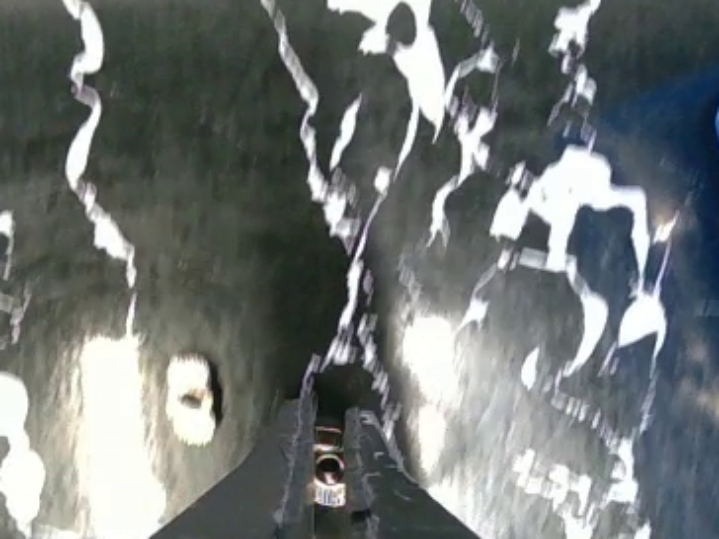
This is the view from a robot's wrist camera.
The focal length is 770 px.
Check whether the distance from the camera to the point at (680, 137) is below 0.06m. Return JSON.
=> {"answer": false}
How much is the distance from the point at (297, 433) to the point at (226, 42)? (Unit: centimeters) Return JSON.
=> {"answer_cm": 7.4}
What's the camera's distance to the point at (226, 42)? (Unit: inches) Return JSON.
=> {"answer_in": 5.8}
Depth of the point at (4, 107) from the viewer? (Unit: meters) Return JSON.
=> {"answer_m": 0.145}
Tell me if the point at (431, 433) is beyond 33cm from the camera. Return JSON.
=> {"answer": false}
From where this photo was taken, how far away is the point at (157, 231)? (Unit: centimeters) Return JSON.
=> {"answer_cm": 14.7}
